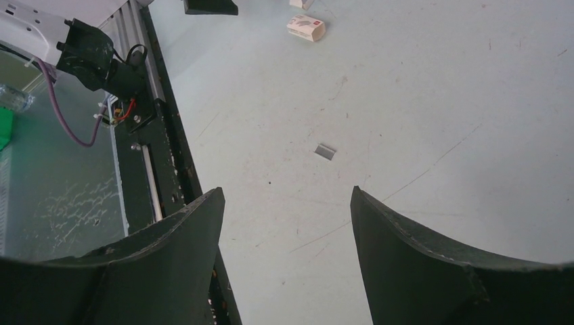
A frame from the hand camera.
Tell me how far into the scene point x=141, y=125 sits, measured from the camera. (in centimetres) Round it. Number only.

55

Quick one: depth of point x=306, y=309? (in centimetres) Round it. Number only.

33

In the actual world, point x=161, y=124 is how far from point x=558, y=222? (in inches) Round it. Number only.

22

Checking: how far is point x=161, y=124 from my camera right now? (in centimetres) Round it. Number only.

53

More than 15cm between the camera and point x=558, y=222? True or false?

True.

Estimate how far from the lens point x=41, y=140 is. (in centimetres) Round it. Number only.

69

